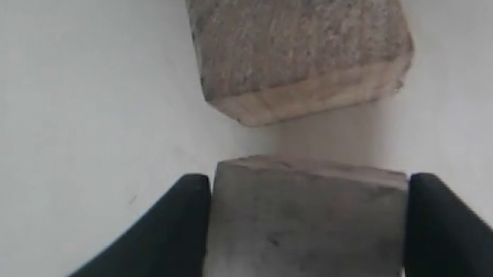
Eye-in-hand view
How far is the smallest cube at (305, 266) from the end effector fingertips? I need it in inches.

approximately 0.7 inches

